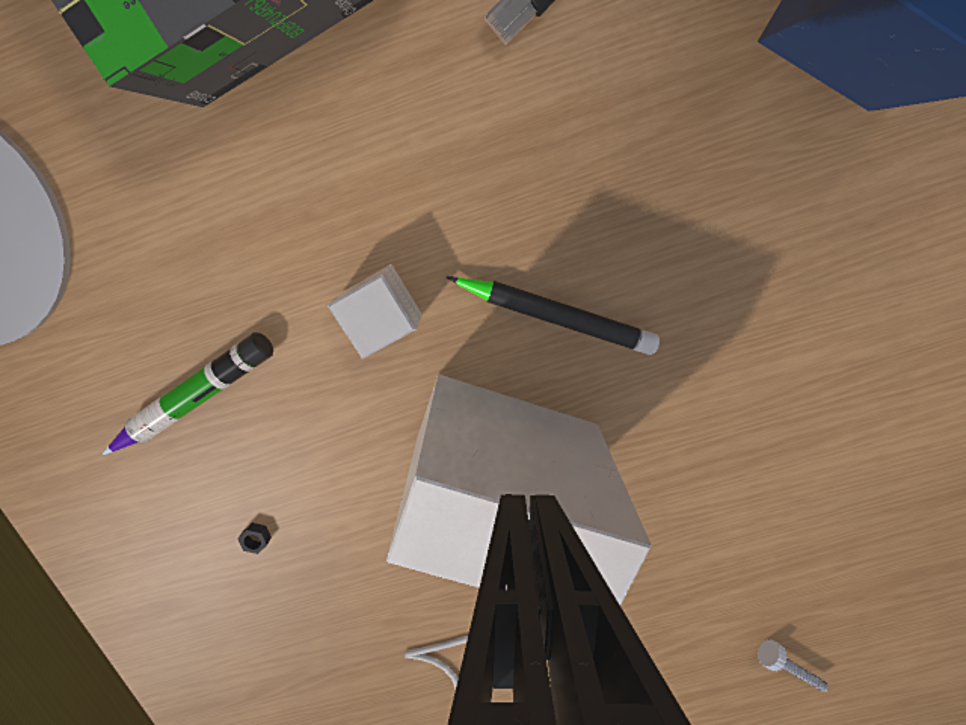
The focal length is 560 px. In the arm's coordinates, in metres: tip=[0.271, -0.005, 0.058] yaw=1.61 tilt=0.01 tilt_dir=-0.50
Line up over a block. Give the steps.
Block: at (376, 311)
Spot straight below the gripper: (502, 316)
Offset right in the picture ≈ -0.051 m
Offset up in the picture ≈ 0.007 m
Picture right, in the arm's axes = (cos(yaw), sin(yaw)) = (cos(1.61), sin(1.61)) = (-0.039, 0.999)
Picture up, in the arm's axes = (-sin(yaw), cos(yaw)) = (-0.999, -0.039)
Move = offset right * picture right + offset up * picture up = -0.051 * (-0.039, 0.999) + 0.007 * (-0.999, -0.039) = (-0.005, -0.051) m
New position = tip + move = (0.271, -0.005) + (-0.005, -0.051) = (0.266, -0.056) m
Length of the move = sqrt((-0.005)^2 + (-0.051)^2) = 0.051 m
Lined up before moving (within 0.02 m)? 0.051 >= 0.02, so no
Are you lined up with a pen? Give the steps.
Pen: at (562, 314)
Spot straight below the gripper: (502, 316)
Offset right in the picture ≈ 0.025 m
Offset up in the picture ≈ 0.004 m
Picture right, in the arm's axes = (cos(yaw), sin(yaw)) = (cos(1.61), sin(1.61)) = (-0.039, 0.999)
Picture up, in the arm's axes = (-sin(yaw), cos(yaw)) = (-0.999, -0.039)
Move = offset right * picture right + offset up * picture up = 0.025 * (-0.039, 0.999) + 0.004 * (-0.999, -0.039) = (-0.005, 0.025) m
New position = tip + move = (0.271, -0.005) + (-0.005, 0.025) = (0.266, 0.020) m
Length of the move = sqrt((-0.005)^2 + 0.025^2) = 0.025 m
Lined up (within 0.02 m)? 0.025 >= 0.02, so no
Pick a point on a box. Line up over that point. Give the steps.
Box: at (509, 458)
Spot straight below the gripper: (502, 316)
Offset right in the picture ≈ 0.002 m
Offset up in the picture ≈ -0.037 m
Picture right, in the arm's axes = (cos(yaw), sin(yaw)) = (cos(1.61), sin(1.61)) = (-0.039, 0.999)
Picture up, in the arm's axes = (-sin(yaw), cos(yaw)) = (-0.999, -0.039)
Move = offset right * picture right + offset up * picture up = 0.002 * (-0.039, 0.999) + (-0.037) * (-0.999, -0.039) = (0.037, 0.003) m
New position = tip + move = (0.271, -0.005) + (0.037, 0.003) = (0.308, -0.002) m
Length of the move = sqrt(0.037^2 + 0.003^2) = 0.037 m
Lined up before moving (within 0.02 m)? 0.037 >= 0.02, so no
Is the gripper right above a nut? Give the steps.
Nut: at (252, 544)
Spot straight below the gripper: (502, 316)
Offset right in the picture ≈ -0.124 m
Offset up in the picture ≈ -0.121 m
Picture right, in the arm's axes = (cos(yaw), sin(yaw)) = (cos(1.61), sin(1.61)) = (-0.039, 0.999)
Picture up, in the arm's axes = (-sin(yaw), cos(yaw)) = (-0.999, -0.039)
Move = offset right * picture right + offset up * picture up = -0.124 * (-0.039, 0.999) + (-0.121) * (-0.999, -0.039) = (0.126, -0.119) m
New position = tip + move = (0.271, -0.005) + (0.126, -0.119) = (0.397, -0.124) m
Length of the move = sqrt(0.126^2 + (-0.119)^2) = 0.173 m
Lined up (within 0.02 m)? 0.173 >= 0.02, so no
